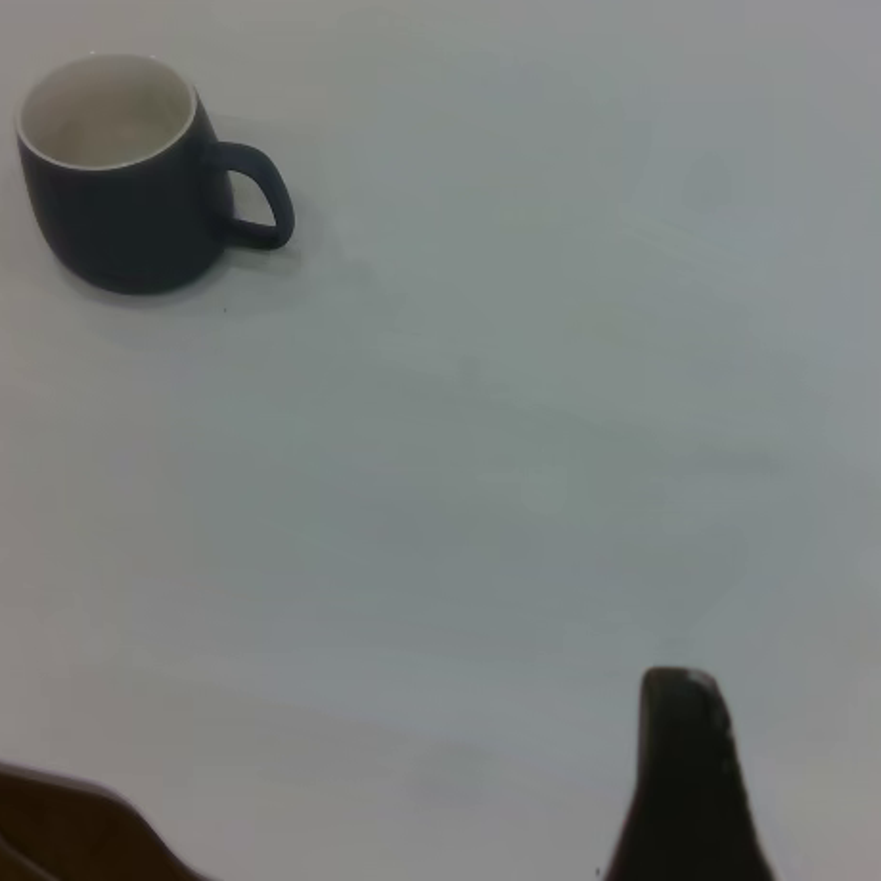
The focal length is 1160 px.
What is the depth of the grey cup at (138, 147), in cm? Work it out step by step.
True size: about 11.3 cm
Edge pixels: (101, 56), (191, 279)
Size in pixels = sqrt((191 - 101)^2 + (279 - 56)^2) = 240 px
Distance = focal length * true size / size in pixels = 1160 * 11.3 / 240 = 54.6 cm
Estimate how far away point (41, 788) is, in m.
0.471
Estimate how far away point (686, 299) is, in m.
0.595
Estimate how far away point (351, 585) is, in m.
0.508
